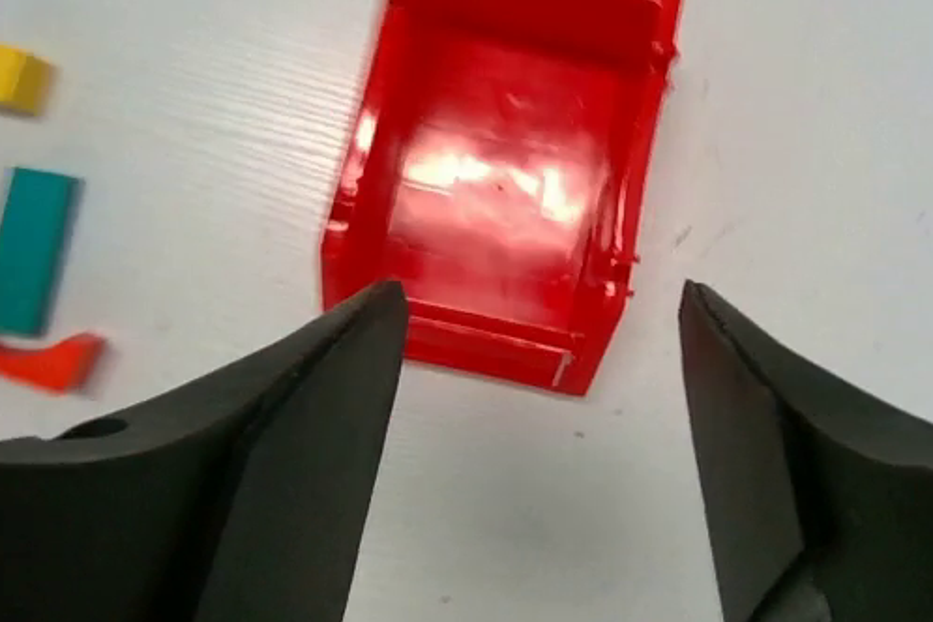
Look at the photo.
To align with the stationary gripper, must the red plastic bin at (495, 167) move right? (yes/no)
yes
right or left: where does the teal bar have to go to get to the red plastic bin at (495, 167)?
right
Does pushing the gripper 9 inches ahead make its fingertips undershoot the teal bar? (yes/no)
no
